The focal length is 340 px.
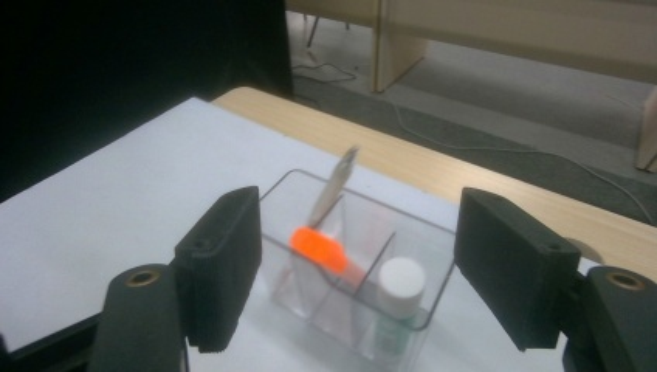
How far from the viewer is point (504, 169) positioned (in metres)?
1.365

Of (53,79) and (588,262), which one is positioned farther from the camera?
(53,79)

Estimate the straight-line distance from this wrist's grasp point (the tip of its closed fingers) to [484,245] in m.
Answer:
0.041

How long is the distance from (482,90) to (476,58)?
0.396 metres

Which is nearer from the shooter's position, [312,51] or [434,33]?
[434,33]

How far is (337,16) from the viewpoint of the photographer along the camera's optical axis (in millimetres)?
1675

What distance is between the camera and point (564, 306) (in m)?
0.067

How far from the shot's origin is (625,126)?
4.989 feet

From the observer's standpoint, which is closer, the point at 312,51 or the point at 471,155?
the point at 471,155

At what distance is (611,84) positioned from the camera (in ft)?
5.852

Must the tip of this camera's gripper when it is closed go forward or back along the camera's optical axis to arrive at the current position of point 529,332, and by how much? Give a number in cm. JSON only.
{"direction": "back", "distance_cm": 4.1}

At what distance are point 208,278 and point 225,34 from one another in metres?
1.194

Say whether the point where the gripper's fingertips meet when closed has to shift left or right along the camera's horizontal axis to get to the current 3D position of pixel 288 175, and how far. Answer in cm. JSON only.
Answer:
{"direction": "left", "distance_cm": 3.7}

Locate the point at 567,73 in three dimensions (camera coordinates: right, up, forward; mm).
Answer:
(1359, 642, 1883)

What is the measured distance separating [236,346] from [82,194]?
276 mm

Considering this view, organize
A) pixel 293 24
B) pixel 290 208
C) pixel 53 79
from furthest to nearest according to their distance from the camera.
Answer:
pixel 293 24, pixel 53 79, pixel 290 208

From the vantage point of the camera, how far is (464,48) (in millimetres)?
2171

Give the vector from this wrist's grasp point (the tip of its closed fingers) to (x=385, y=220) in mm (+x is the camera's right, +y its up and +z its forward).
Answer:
(31, -15, 119)

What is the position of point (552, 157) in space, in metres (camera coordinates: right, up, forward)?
(0.945, 0.126, 1.402)

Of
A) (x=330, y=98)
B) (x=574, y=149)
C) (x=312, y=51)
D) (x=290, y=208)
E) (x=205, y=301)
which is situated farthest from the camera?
(x=312, y=51)

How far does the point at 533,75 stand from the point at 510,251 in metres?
2.235

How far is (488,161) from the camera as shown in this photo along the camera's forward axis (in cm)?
140.3

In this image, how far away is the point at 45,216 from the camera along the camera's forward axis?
36.9 cm

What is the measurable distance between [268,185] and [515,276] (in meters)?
0.334

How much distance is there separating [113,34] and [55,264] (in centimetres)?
65.9

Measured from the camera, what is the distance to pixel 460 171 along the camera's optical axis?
42.2 cm

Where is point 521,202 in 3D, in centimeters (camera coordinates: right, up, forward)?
(22.1, -1.7, 38.1)
